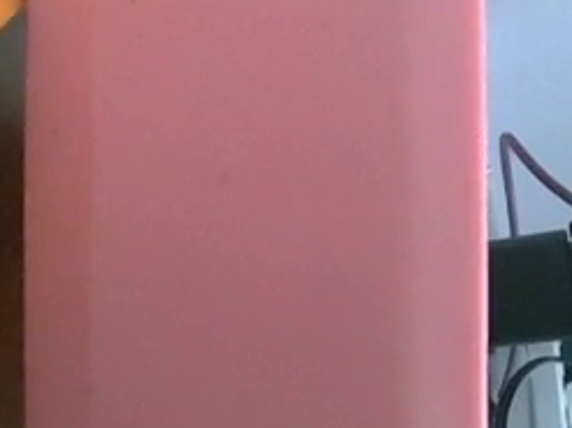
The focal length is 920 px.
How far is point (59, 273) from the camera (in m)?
0.064
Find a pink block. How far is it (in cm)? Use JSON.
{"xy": [256, 143], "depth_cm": 6.4}
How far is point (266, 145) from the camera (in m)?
0.064
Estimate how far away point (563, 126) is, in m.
0.799
